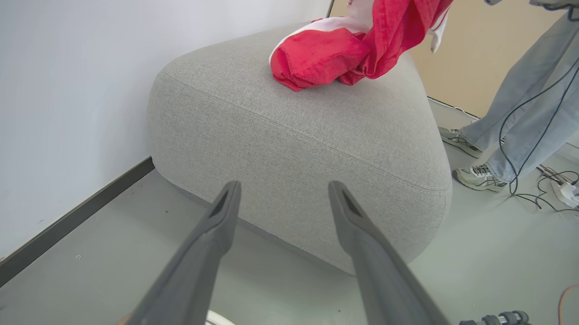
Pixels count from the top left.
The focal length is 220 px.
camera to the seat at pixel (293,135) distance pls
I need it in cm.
About 30.5 centimetres from the camera.

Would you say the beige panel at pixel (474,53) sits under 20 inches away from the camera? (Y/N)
N

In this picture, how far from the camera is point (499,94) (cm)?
The camera is 87.9 centimetres from point (499,94).

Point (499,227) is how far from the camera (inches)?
Around 29.8 inches.

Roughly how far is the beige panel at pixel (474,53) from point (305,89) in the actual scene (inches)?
60.1 inches or so.

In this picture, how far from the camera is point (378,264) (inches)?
About 2.4 inches.

